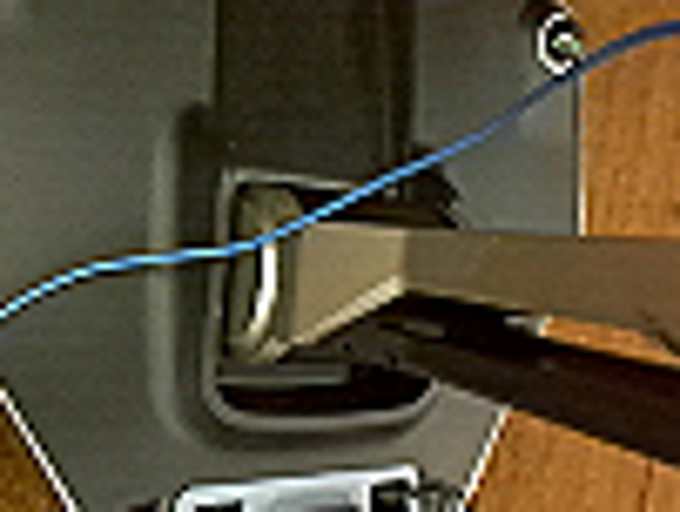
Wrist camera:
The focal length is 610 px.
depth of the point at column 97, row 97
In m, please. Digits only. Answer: 0.394
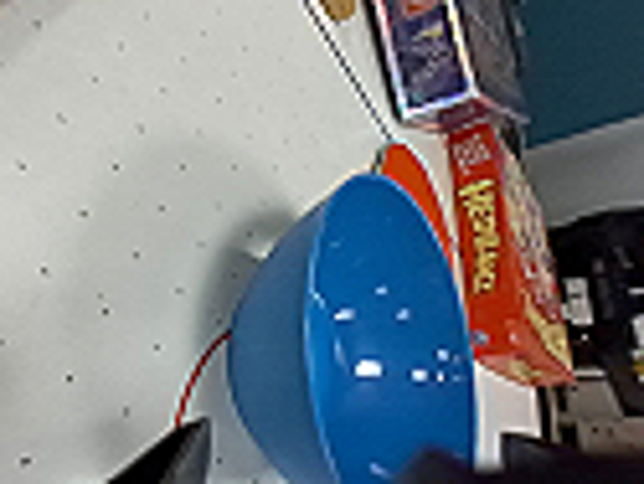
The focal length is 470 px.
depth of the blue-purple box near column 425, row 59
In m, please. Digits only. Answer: 0.425
